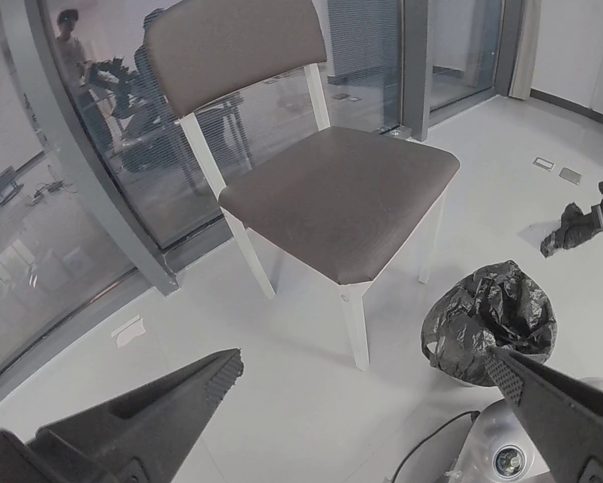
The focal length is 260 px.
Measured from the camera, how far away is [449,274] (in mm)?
758

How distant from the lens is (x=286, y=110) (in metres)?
1.007

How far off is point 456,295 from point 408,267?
384mm

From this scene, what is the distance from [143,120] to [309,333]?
83.9 cm

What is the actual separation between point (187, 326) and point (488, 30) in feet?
8.959

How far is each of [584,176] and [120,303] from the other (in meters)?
2.320

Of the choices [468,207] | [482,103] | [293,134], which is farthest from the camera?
[482,103]

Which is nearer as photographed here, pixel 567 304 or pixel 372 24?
pixel 567 304

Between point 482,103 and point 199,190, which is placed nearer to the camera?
point 199,190

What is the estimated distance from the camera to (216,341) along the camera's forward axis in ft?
2.560

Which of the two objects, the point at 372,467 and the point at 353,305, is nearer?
the point at 353,305

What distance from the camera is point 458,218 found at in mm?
906

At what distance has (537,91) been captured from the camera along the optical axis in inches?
63.61

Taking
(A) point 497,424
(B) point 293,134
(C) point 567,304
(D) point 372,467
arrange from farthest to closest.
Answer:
(B) point 293,134
(C) point 567,304
(D) point 372,467
(A) point 497,424

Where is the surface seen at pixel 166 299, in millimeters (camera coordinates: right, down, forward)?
(-499, 212, 932)

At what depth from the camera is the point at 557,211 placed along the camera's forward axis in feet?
2.633

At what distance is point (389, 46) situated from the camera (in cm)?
106.8

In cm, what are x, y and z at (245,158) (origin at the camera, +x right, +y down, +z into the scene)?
(-23.2, -32.7, 103.4)

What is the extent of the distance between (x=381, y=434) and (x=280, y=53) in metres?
0.874

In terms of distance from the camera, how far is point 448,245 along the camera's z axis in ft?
2.744

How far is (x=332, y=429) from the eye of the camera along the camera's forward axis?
0.554m

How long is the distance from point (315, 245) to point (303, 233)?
0.100ft

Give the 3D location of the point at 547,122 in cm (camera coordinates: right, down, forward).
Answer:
(186.8, -92.3, 134.9)
